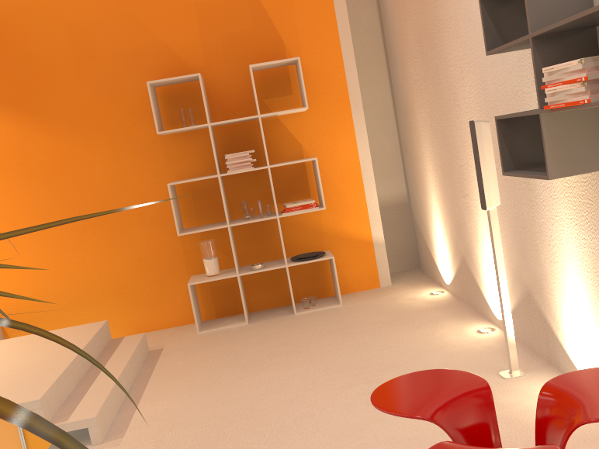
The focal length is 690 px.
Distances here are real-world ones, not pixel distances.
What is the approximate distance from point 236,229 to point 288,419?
2588 millimetres

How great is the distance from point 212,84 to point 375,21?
5.43ft

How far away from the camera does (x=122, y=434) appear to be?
367 cm

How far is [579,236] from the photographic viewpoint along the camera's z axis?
2.94 m

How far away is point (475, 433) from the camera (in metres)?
2.20

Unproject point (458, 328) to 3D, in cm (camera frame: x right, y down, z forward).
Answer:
(103, 67, 443)

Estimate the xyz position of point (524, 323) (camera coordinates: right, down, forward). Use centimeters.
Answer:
(127, 56, 382)

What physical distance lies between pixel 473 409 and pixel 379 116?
438 cm

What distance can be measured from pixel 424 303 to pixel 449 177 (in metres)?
1.01

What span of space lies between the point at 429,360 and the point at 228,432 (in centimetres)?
123

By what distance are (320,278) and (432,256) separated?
97 centimetres

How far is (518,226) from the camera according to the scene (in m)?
3.64

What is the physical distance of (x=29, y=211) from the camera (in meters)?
5.70

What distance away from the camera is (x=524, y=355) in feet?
12.2

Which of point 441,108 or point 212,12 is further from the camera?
point 212,12

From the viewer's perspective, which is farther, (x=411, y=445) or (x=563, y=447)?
(x=411, y=445)

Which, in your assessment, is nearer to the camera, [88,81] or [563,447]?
[563,447]

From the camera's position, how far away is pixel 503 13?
2.94 metres

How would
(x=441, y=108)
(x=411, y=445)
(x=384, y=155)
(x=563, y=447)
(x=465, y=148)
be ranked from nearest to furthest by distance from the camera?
(x=563, y=447) < (x=411, y=445) < (x=465, y=148) < (x=441, y=108) < (x=384, y=155)

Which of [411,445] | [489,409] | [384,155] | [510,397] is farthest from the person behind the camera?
[384,155]

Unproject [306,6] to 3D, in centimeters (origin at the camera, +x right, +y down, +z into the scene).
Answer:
(6, -179, 567)

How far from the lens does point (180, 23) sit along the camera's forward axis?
18.5 feet

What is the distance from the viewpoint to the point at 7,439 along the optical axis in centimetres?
560
